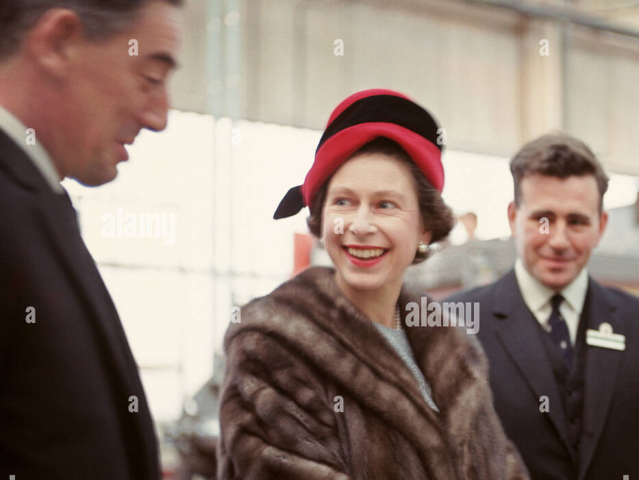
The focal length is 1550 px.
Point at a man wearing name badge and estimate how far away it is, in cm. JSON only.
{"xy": [590, 438], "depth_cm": 239.4}
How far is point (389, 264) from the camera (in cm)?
205.5
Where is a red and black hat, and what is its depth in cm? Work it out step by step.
Position in the image: (361, 132)
Edge pixels: (273, 213), (429, 114)
Apparent size = √((429 − 273)² + (213 − 114)²) = 185 px
True size ≈ 24.5 cm
Depth = focal length × true size ÷ apparent size = 1550 × 24.5 ÷ 185 = 205.3 cm
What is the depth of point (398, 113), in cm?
206.5
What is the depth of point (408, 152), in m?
2.069
